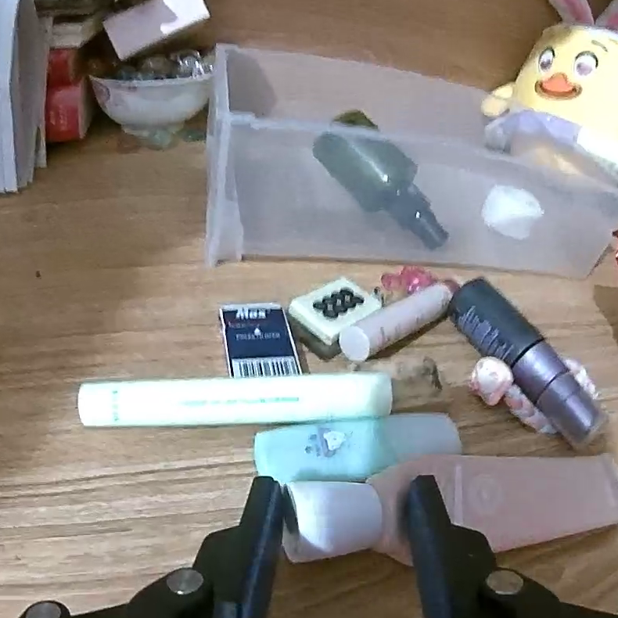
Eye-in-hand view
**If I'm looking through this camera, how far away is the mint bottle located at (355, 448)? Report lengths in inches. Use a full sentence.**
In camera coordinates, the mint bottle located at (355, 448) has a depth of 6 inches.

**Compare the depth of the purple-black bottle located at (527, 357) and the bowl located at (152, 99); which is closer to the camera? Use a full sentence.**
Of the purple-black bottle located at (527, 357) and the bowl located at (152, 99), nearest the camera position is the purple-black bottle.

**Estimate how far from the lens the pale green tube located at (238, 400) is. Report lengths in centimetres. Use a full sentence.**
From the viewpoint of this photo, the pale green tube located at (238, 400) is 15 centimetres away.

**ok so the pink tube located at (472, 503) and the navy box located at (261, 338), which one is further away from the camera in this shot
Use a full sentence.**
Of the pair the pink tube located at (472, 503) and the navy box located at (261, 338), the one farther out is the navy box.

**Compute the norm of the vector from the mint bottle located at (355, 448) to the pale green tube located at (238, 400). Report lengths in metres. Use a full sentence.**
From the mint bottle located at (355, 448) to the pale green tube located at (238, 400) it is 0.04 metres.

